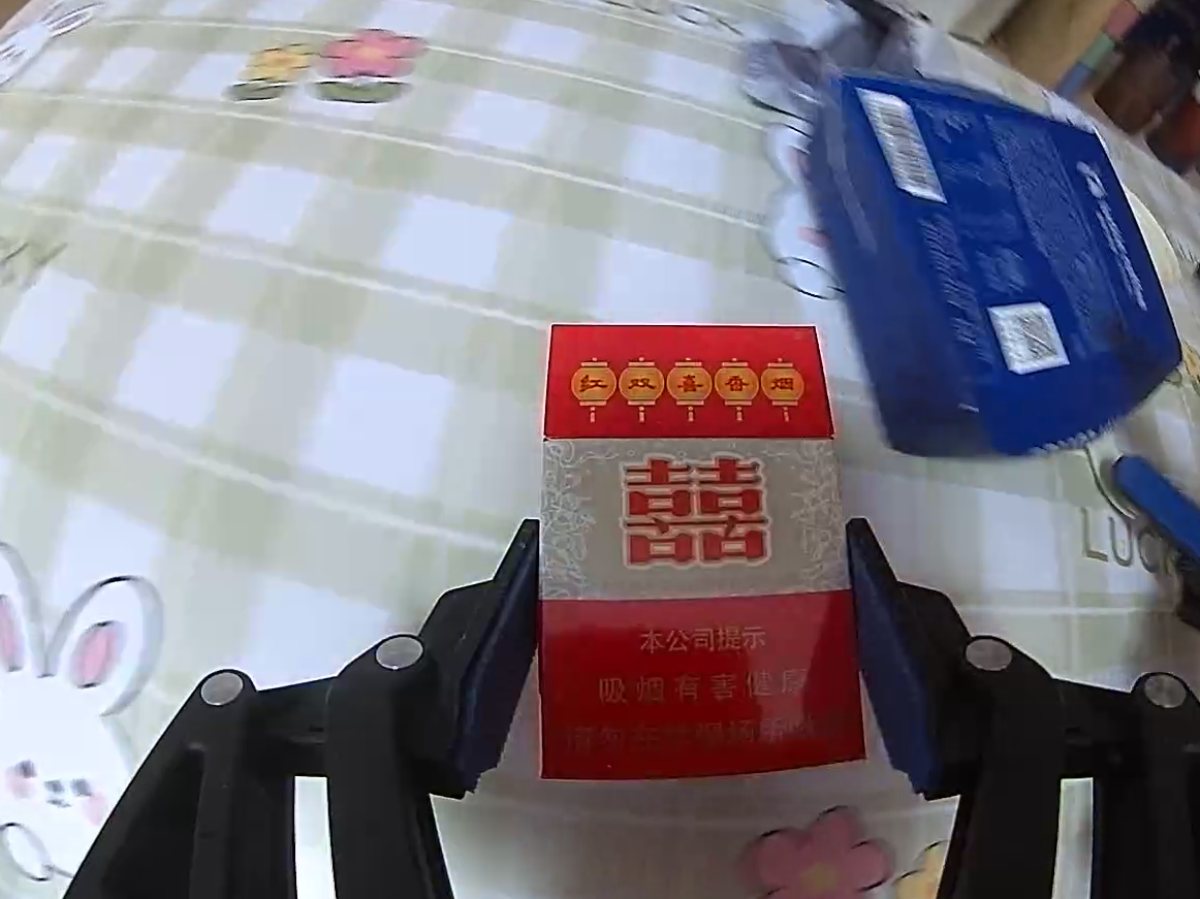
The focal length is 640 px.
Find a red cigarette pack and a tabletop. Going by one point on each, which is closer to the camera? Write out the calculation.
Red cigarette pack: at (691, 570), depth ≈ 10.0 cm
Tabletop: at (283, 260), depth ≈ 16.0 cm
Comparison: 10.0 < 16.0
Answer: red cigarette pack
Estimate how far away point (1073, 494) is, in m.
0.206
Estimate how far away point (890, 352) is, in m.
0.187
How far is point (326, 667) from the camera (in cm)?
11.5
